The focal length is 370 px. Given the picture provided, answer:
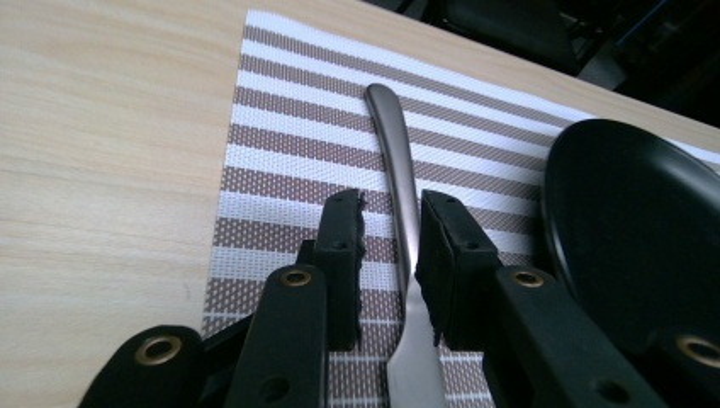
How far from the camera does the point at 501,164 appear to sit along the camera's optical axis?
207 mm

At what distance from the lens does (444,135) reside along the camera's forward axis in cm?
20.1

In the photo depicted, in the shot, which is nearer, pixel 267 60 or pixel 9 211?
pixel 9 211

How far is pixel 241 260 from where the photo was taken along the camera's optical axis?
127 millimetres

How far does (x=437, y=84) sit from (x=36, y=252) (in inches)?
8.04

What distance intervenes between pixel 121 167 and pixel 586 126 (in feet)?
0.758

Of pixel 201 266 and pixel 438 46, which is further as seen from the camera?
pixel 438 46

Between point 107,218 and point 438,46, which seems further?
point 438,46

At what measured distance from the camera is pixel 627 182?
0.224m

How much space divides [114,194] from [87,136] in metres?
0.026

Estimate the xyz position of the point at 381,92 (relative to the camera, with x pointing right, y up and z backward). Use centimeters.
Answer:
(1.1, 5.8, -19.0)

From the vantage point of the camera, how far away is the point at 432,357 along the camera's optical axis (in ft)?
0.433

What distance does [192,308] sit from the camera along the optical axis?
0.374 ft

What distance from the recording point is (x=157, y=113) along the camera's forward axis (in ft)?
0.474

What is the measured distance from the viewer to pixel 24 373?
0.305 feet

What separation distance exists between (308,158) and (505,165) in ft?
0.375

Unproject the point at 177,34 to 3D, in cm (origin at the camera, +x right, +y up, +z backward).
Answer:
(-8.5, 7.8, -16.9)

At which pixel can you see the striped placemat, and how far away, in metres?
(289, 135), 0.163 metres

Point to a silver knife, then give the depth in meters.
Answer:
(396,160), 0.168 meters
